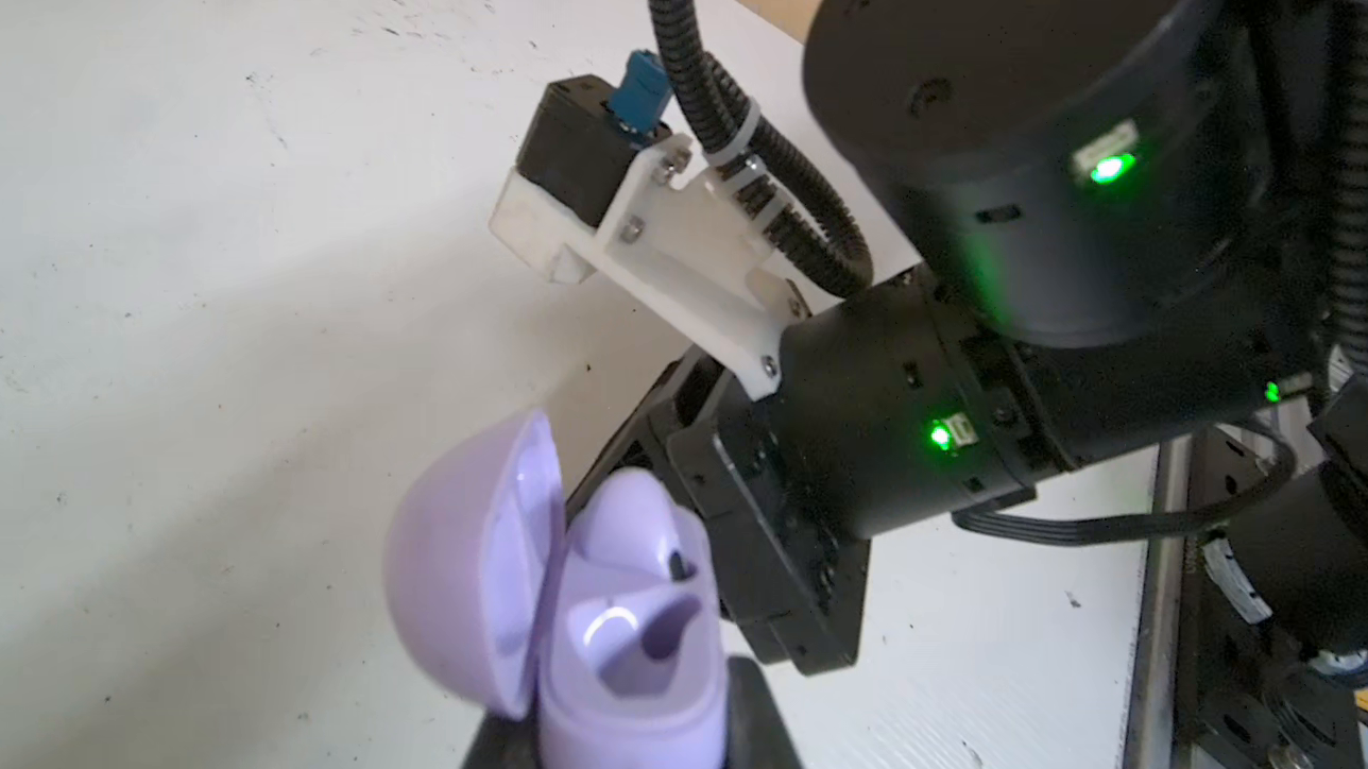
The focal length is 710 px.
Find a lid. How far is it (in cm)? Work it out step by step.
Location: (476, 534)
Opposite edges: (386, 538), (547, 568)
Apparent size = √((547 − 386)² + (568 − 538)²) = 164 px
Real size ≈ 1.9 cm
Depth = focal length × real size ÷ apparent size = 710 × 1.9 ÷ 164 = 8.2 cm
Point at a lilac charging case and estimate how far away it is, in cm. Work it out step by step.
Location: (532, 614)
Opposite edges: (485, 705), (707, 541)
Apparent size = √((707 − 485)² + (705 − 541)²) = 276 px
Real size ≈ 3.4 cm
Depth = focal length × real size ÷ apparent size = 710 × 3.4 ÷ 276 = 8.7 cm
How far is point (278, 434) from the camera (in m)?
0.250
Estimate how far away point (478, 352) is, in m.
0.300
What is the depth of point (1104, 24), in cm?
8.6
